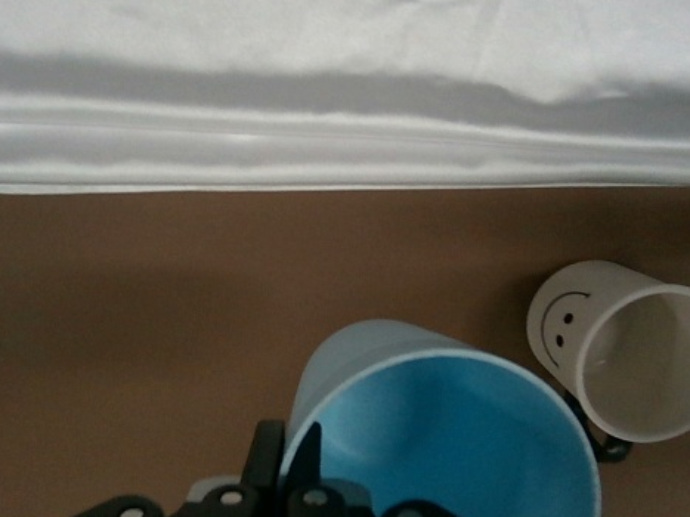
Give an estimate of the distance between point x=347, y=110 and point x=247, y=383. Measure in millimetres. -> The distance is about 197 mm.
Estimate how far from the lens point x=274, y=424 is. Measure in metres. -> 0.158 m or so.
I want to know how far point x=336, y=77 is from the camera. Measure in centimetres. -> Estimated at 35.4 cm.
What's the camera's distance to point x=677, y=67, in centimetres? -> Around 37.3 cm.
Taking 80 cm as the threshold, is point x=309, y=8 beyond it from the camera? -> no
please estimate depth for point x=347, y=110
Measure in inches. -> Its depth is about 14.1 in.
